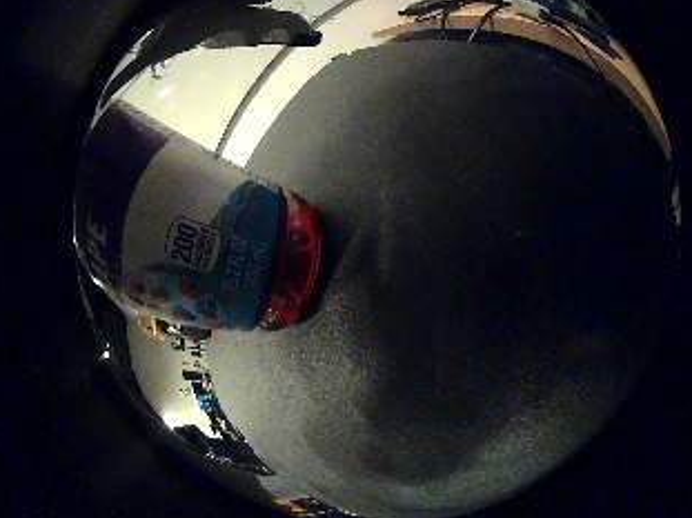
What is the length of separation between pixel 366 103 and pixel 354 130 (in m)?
0.025

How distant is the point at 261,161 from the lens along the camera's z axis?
0.283 meters

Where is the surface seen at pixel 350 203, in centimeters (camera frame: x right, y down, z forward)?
(0.1, -2.2, 6.4)

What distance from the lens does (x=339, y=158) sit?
7.8 centimetres

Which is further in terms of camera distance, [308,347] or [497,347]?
[308,347]

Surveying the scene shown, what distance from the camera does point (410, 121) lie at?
4.9 centimetres

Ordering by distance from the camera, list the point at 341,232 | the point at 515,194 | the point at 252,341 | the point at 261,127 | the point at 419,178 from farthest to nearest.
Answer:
the point at 261,127, the point at 252,341, the point at 341,232, the point at 419,178, the point at 515,194

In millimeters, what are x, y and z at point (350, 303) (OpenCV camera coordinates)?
(1, 15, 56)

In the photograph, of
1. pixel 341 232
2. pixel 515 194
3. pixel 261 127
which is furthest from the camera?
pixel 261 127

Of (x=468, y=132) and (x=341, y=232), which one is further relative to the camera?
(x=341, y=232)

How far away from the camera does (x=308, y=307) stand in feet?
0.229

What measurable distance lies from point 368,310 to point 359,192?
43 millimetres

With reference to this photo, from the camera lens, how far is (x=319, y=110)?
13.5 centimetres

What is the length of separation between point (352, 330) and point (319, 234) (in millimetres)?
35

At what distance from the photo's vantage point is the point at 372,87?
74 mm

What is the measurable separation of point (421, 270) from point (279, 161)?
20.2 cm

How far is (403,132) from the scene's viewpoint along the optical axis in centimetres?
5.1

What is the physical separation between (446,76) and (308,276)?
105 mm

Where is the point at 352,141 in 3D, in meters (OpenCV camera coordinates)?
(0.002, -0.060, 0.074)

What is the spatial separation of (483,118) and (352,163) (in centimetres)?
5.7

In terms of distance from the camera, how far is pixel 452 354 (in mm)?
32

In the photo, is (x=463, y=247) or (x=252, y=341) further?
(x=252, y=341)

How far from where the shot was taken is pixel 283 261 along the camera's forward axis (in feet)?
0.168
